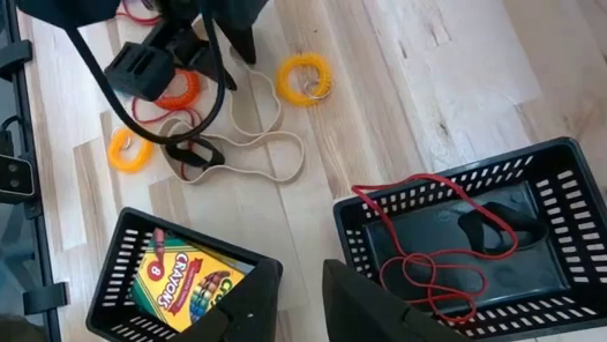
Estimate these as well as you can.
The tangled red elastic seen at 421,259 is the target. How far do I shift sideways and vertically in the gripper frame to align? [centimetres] right 11.3, down 8.4
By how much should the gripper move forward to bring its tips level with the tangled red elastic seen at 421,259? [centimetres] 16.7
